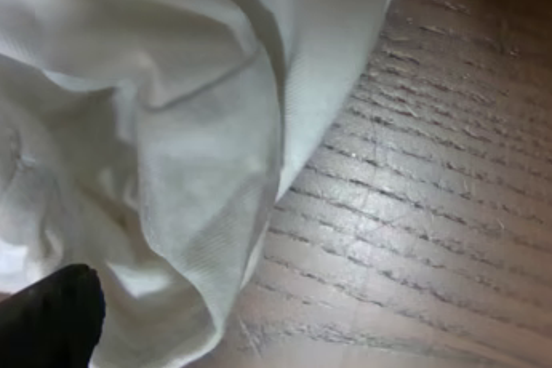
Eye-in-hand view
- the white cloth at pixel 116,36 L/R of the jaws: Left
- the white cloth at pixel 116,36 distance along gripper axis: 0.8 cm
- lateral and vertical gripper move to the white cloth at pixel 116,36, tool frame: 3.6 cm to the left / 4.7 cm up
